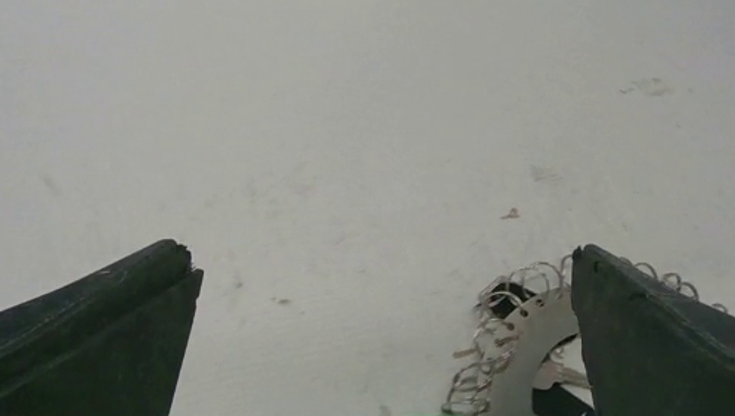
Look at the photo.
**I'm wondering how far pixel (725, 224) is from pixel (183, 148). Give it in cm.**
Roughly 33.5 cm

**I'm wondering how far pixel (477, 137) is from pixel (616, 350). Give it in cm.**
Roughly 30.6 cm

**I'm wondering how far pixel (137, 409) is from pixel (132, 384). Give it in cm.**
Roughly 0.6 cm

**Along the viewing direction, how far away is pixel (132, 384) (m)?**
Roughly 0.117 m

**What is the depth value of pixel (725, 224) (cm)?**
Roughly 37.5 cm

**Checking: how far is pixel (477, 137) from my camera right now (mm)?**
Roughly 411 mm

